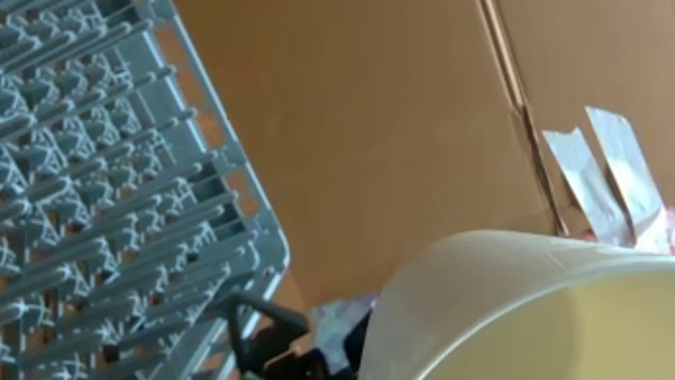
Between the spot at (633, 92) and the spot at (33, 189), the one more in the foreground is the spot at (33, 189).
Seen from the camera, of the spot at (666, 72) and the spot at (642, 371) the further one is the spot at (666, 72).
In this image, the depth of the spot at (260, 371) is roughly 50 centimetres.
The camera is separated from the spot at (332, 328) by 108 centimetres.
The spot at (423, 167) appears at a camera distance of 101 centimetres.
